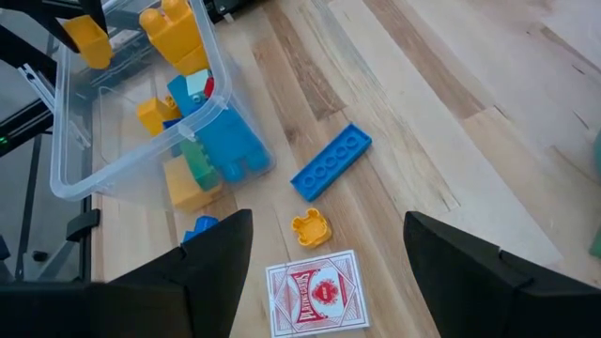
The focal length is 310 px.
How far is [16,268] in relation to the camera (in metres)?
1.67

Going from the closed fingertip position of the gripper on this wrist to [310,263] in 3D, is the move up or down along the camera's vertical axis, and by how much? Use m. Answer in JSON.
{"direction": "down", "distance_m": 0.071}

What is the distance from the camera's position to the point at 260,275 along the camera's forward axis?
32.7 centimetres

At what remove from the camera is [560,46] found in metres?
0.31

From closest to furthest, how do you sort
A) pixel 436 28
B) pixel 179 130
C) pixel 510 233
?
1. pixel 179 130
2. pixel 510 233
3. pixel 436 28

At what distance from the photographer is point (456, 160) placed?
303 millimetres

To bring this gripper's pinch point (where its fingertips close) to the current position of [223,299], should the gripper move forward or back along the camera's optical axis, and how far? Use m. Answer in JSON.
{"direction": "back", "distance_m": 0.030}

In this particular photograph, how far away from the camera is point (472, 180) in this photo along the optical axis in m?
0.29

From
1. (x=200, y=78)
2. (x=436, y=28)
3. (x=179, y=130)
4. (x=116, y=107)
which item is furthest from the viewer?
(x=116, y=107)

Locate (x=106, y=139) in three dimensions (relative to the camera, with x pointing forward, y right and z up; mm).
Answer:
(511, -327, 52)

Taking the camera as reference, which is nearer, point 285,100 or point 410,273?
point 410,273

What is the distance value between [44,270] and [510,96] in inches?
74.88

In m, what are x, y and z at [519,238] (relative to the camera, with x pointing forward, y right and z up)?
(0.260, 0.188, -0.058)

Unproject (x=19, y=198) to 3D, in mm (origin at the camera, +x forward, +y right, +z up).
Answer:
(1940, -1805, -181)

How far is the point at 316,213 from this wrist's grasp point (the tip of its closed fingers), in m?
0.21

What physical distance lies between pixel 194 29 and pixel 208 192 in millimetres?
205

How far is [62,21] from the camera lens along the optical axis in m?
0.34

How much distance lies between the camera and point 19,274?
5.369 feet

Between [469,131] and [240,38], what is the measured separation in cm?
36.9

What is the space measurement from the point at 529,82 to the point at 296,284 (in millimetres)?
309

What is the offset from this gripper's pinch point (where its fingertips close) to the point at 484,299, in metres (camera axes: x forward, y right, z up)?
(-0.043, 0.030, -0.010)

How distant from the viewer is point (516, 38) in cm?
33.0

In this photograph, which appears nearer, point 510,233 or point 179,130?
point 179,130

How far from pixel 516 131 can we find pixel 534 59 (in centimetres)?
8.8

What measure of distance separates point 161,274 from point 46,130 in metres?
0.73

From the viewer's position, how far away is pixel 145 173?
1.046ft

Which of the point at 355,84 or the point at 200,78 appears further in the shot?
the point at 200,78
